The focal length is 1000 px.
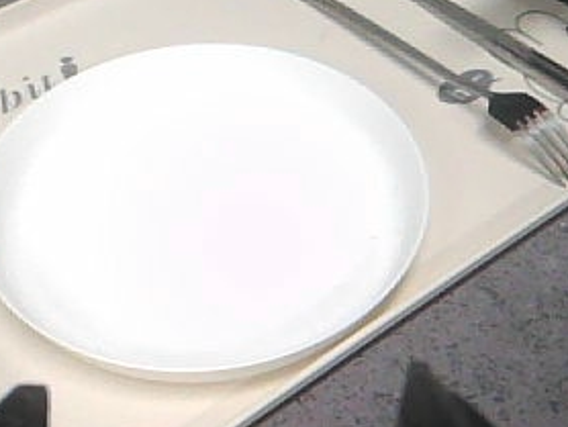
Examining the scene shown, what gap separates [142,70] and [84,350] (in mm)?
154

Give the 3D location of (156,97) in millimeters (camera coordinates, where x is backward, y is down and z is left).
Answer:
(-455, -53, 58)

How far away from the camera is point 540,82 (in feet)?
1.538

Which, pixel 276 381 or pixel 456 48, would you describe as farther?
pixel 456 48

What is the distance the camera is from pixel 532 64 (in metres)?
0.476

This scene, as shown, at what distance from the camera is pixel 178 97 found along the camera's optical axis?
45.7 centimetres

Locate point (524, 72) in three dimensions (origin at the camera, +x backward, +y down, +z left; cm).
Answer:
(-47.4, -6.6, -11.1)

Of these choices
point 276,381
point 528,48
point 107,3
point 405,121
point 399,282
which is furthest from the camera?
point 107,3

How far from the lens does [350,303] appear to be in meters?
0.373

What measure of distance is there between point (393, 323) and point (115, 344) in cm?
10.4

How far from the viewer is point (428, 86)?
1.540 feet

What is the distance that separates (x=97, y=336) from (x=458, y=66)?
220 mm

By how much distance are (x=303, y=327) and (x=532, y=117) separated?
145 mm

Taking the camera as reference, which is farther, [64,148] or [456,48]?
[456,48]

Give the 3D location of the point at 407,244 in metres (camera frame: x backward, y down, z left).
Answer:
(-0.387, 0.012, -0.047)

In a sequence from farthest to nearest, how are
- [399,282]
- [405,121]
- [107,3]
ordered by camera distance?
[107,3], [405,121], [399,282]

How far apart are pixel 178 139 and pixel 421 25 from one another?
14.3cm

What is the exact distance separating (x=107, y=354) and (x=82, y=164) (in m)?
0.103

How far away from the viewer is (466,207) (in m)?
0.417

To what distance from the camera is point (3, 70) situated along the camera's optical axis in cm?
48.2

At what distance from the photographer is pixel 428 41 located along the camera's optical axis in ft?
1.616

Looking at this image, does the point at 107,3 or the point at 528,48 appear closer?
the point at 528,48

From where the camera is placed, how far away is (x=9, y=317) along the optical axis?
0.380 m
